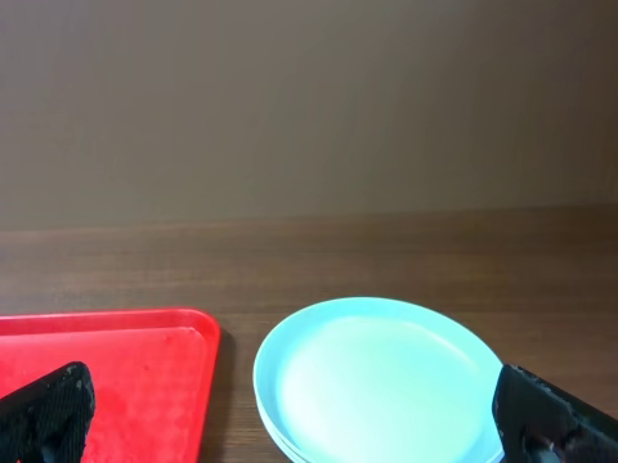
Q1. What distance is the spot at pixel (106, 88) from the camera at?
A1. 54.0 cm

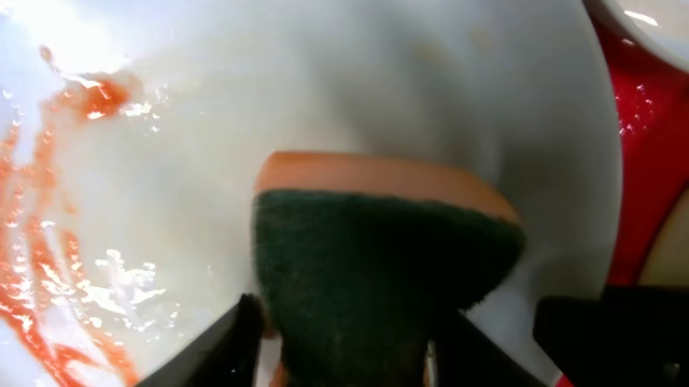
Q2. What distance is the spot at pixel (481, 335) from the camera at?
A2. 7.1 cm

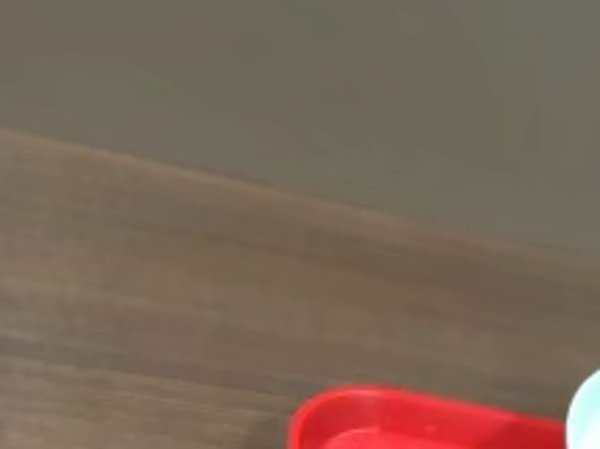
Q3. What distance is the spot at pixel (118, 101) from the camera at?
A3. 59.3 cm

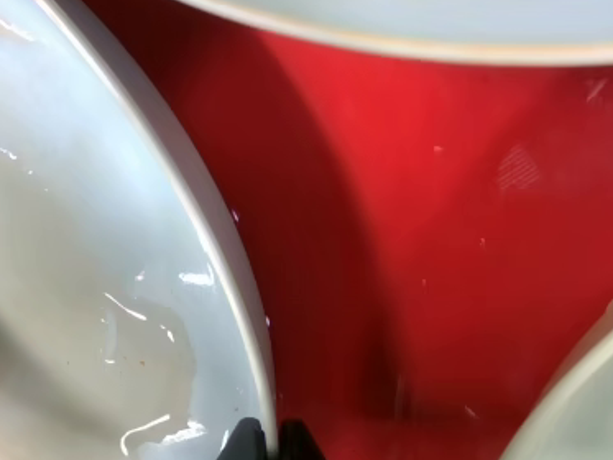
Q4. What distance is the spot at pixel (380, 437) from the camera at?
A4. 10.6 cm

